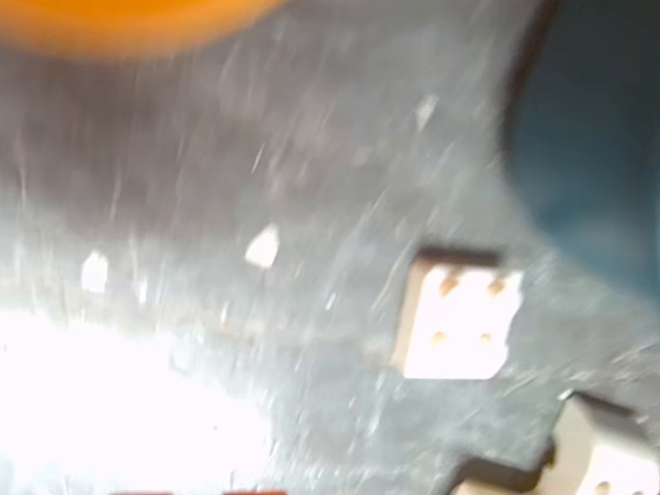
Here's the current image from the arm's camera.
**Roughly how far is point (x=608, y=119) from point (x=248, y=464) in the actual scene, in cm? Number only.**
13.2

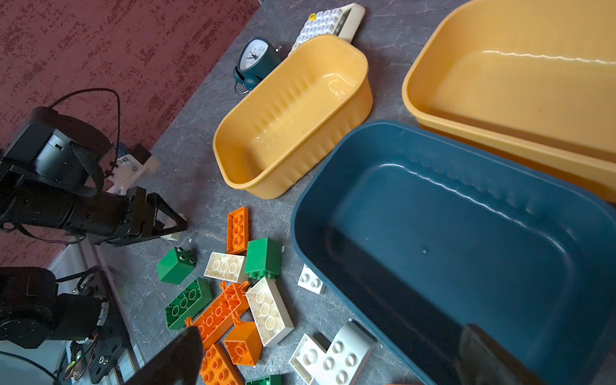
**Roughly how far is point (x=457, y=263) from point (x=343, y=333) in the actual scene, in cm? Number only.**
12.8

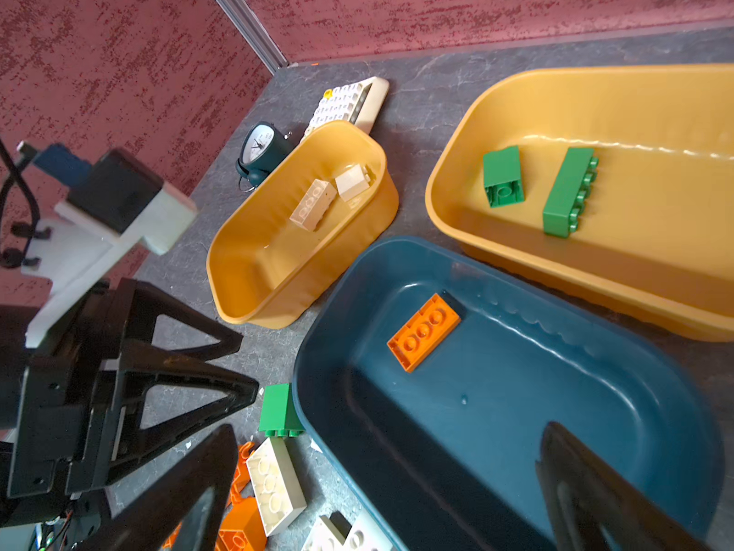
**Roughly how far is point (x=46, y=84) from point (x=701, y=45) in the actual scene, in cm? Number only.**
86.6

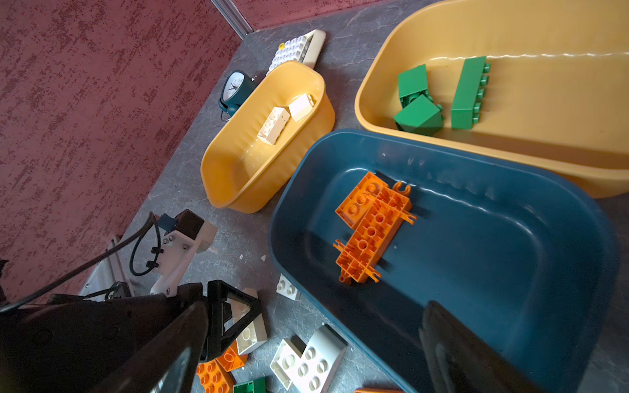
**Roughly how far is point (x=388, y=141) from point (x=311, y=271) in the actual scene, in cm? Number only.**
16.5

